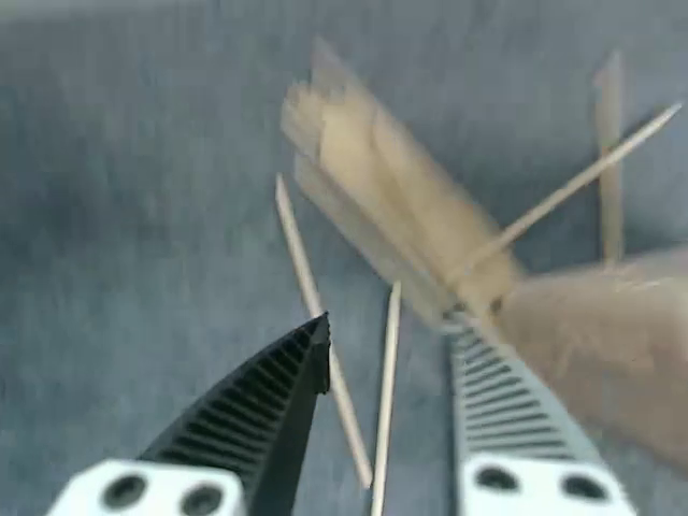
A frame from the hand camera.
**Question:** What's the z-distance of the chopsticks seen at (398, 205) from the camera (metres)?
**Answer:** 0.308

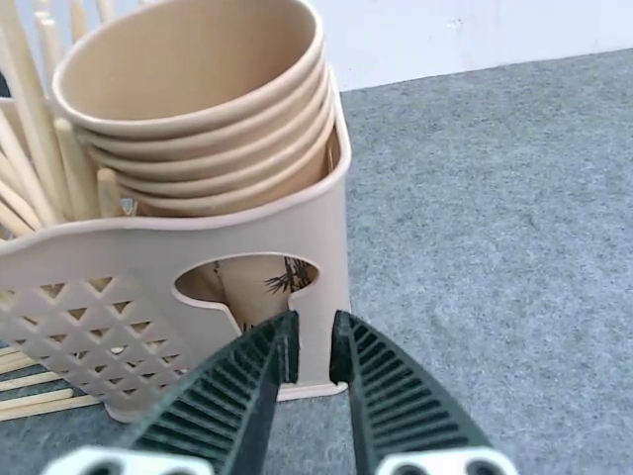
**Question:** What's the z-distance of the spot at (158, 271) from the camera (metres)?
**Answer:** 0.145

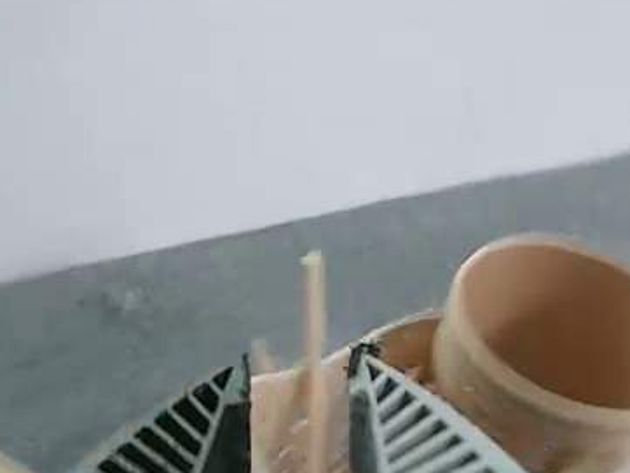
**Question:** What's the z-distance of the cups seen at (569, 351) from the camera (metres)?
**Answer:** 0.272

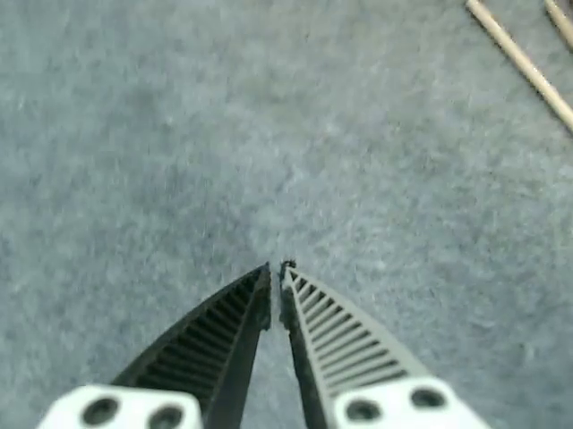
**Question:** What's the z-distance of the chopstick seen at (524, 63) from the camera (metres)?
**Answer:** 0.223

